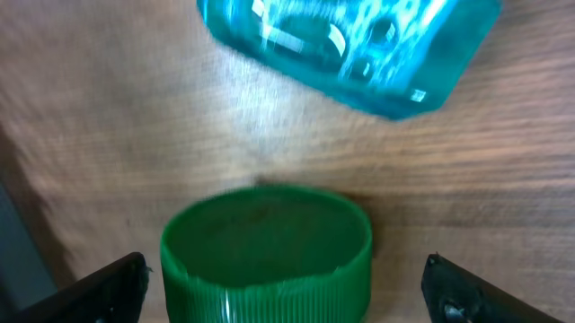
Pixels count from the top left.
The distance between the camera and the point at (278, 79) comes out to 12 centimetres.
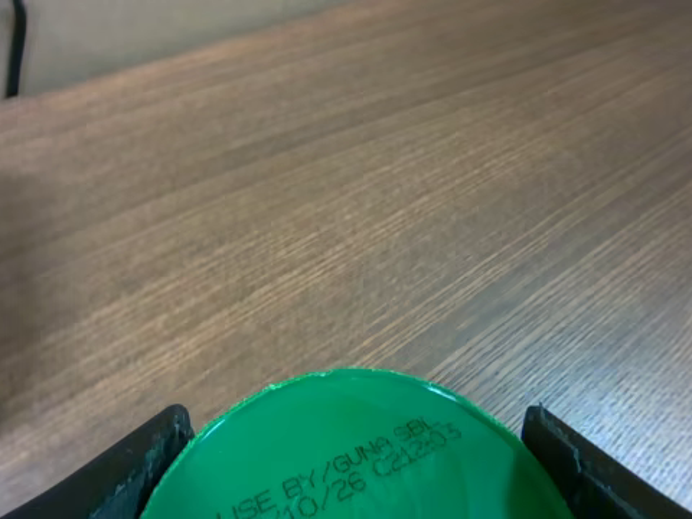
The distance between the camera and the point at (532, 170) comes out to 26 centimetres.
